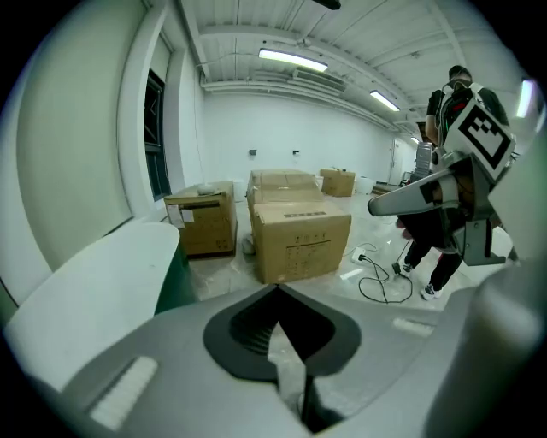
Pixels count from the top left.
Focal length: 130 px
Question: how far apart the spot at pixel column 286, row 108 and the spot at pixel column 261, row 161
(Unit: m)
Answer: 1.45

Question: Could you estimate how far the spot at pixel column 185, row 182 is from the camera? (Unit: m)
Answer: 1.46

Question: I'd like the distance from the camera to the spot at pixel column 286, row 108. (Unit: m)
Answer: 2.48

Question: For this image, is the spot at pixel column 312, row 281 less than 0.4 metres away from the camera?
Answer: No

